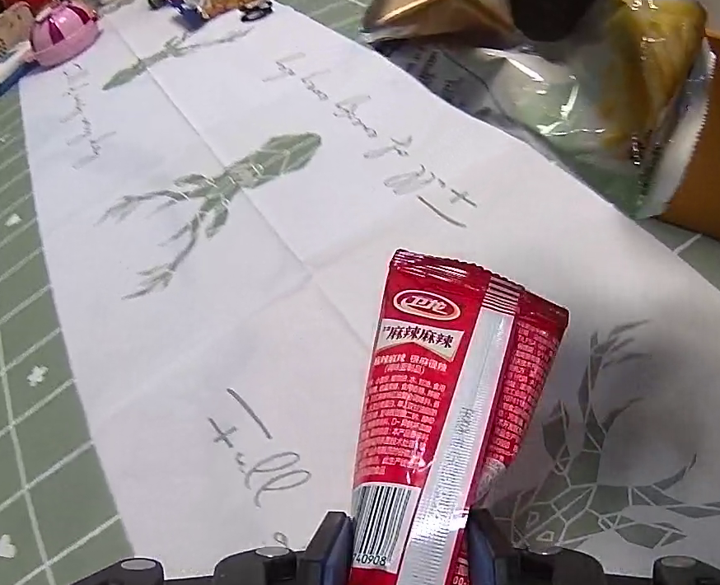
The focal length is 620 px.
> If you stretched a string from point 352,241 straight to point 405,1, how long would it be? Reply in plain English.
Best guess: 19.1 centimetres.
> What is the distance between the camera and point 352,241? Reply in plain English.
Looks like 33.9 centimetres.
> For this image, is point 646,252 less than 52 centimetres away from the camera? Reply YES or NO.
YES
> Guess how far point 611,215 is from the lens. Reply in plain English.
It's roughly 31.4 centimetres from the lens.
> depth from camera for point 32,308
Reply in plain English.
I'd estimate 37.3 centimetres.
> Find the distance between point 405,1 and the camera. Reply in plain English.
I'd estimate 15.5 centimetres.
